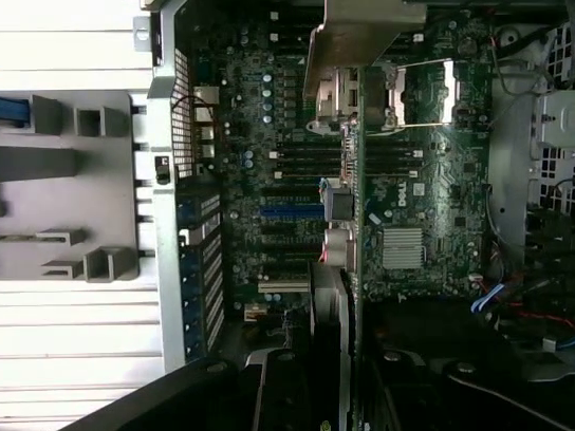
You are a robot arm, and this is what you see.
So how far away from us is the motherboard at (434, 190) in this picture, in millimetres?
439 millimetres

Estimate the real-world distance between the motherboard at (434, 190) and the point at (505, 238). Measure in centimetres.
10 centimetres

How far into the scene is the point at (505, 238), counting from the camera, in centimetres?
45 centimetres

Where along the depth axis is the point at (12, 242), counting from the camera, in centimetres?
45 centimetres

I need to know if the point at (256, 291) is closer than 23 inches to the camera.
Yes

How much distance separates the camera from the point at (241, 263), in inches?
18 inches

